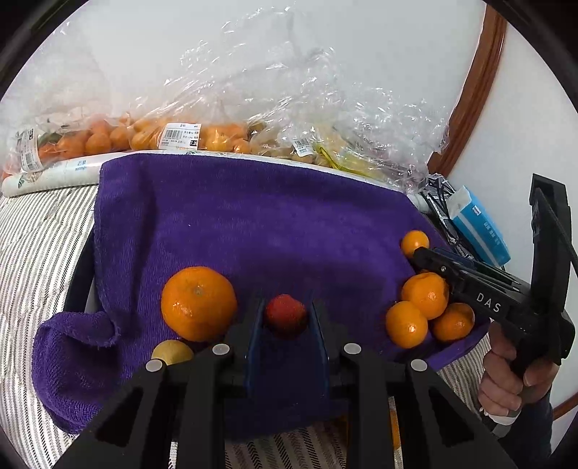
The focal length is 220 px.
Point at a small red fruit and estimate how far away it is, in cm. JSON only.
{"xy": [285, 315], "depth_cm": 11.0}
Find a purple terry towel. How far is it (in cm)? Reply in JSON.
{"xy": [303, 233], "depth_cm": 19.9}
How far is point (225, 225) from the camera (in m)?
0.18
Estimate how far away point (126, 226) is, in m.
0.12
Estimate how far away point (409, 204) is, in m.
0.26
